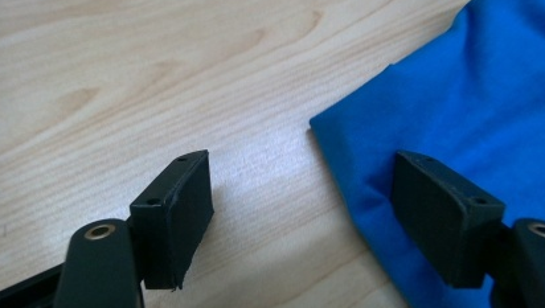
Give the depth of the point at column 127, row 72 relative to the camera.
13.2 cm
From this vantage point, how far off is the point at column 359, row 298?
9.6 cm
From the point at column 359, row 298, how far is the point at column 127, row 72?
13.4 cm
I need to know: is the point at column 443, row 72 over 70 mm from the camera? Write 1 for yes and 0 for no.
1
